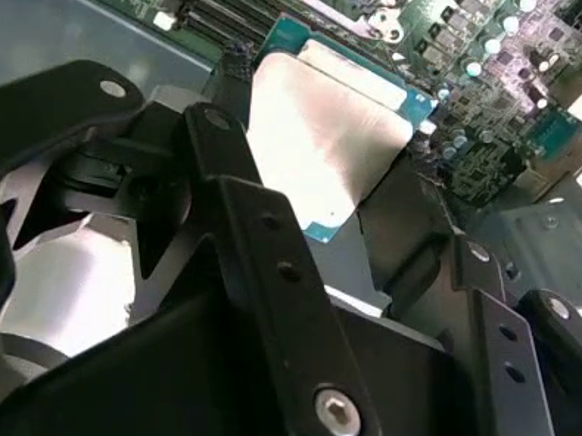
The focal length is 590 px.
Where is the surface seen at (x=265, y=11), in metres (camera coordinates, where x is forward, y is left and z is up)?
(0.292, 0.013, 0.106)

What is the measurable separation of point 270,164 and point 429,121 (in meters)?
0.20

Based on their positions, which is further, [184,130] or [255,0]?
[255,0]

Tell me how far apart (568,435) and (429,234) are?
0.150 ft

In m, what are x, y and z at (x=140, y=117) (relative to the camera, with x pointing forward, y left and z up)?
(0.107, 0.028, 0.019)

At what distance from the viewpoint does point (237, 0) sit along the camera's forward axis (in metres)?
0.29

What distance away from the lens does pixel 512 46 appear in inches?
12.04

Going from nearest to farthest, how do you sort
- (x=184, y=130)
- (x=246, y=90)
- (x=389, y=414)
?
(x=389, y=414), (x=184, y=130), (x=246, y=90)

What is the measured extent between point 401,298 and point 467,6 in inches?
8.34

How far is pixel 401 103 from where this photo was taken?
142mm

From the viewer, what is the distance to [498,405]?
7.8 cm

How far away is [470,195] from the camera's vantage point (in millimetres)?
361

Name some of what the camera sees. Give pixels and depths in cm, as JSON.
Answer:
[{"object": "cpu", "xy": [324, 136], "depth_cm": 14.5}]

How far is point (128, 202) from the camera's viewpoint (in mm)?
105

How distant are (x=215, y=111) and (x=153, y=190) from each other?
0.02 meters

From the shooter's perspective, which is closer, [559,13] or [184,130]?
[184,130]

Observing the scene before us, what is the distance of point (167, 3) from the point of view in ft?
0.90

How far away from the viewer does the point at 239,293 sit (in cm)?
7.6
